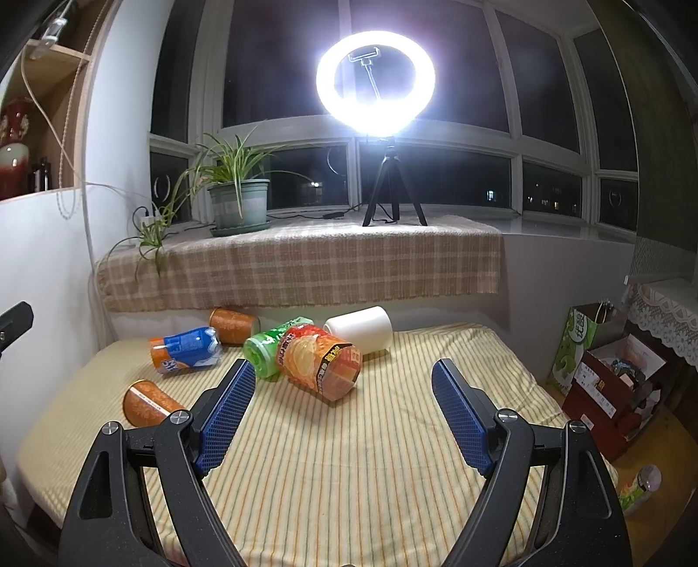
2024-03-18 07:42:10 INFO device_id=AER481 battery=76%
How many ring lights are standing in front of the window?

One

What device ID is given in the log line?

AER481

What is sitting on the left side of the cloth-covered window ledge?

A potted plant

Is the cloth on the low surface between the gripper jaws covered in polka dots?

No, it has stripes

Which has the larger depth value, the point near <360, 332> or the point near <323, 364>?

The point near <360, 332> is the more distant one.

